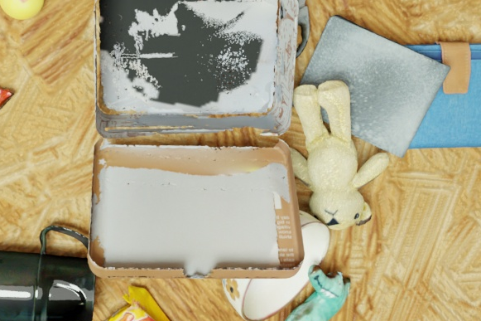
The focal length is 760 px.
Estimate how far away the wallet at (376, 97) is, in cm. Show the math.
Endpoints: (311, 58), (427, 112)
Real span ≈ 12.1 cm
Apparent span = sqrt((427 - 311)^2 + (112 - 58)^2) = 128 px
Distance = focal length * real span / apparent span = 760 * 12.1 / 128 = 71.8 cm
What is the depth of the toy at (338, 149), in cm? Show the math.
Endpoints: (306, 85), (364, 223)
Real span ≈ 13.9 cm
Apparent span = sqrt((364 - 306)^2 + (223 - 85)^2) = 150 px
Distance = focal length * real span / apparent span = 760 * 13.9 / 150 = 70.4 cm
